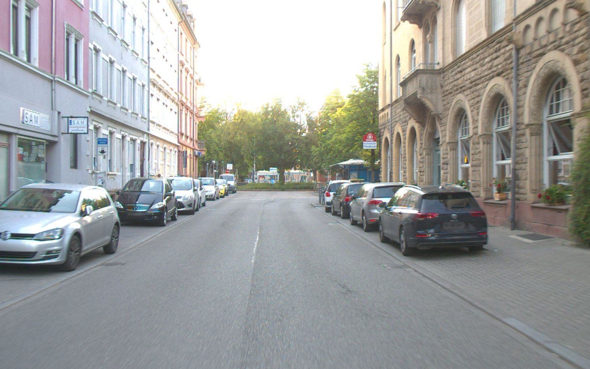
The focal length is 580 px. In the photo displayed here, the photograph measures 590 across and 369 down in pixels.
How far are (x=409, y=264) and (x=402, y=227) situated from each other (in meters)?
1.55

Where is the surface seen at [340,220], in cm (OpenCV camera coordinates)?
(180, 137, 2285)

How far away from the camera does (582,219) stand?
11733 millimetres

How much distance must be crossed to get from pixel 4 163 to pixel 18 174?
84 centimetres

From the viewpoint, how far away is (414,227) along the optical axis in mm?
11989

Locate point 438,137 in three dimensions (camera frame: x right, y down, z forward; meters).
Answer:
(6.08, -1.88, 24.48)

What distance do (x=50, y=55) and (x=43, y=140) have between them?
3166 millimetres

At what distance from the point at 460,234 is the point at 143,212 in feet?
37.0

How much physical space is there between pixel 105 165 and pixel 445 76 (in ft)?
56.7

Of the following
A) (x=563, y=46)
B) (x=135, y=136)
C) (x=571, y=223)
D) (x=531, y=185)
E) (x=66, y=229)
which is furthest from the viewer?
(x=135, y=136)

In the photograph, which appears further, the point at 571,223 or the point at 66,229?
the point at 571,223

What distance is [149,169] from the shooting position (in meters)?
39.9

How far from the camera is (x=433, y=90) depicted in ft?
72.8

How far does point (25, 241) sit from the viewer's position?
968 centimetres

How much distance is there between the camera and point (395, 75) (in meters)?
30.8

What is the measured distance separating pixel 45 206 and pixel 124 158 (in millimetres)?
22147

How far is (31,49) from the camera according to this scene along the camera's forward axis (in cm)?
2076

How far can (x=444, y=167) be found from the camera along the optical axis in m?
22.1

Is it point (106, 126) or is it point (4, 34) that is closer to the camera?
point (4, 34)

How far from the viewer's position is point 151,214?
1949 cm

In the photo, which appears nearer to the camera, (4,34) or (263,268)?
(263,268)

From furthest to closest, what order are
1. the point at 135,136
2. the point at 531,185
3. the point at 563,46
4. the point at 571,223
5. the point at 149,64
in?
1. the point at 149,64
2. the point at 135,136
3. the point at 531,185
4. the point at 563,46
5. the point at 571,223

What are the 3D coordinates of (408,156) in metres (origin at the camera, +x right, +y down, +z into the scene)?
(5.47, -1.28, 27.95)
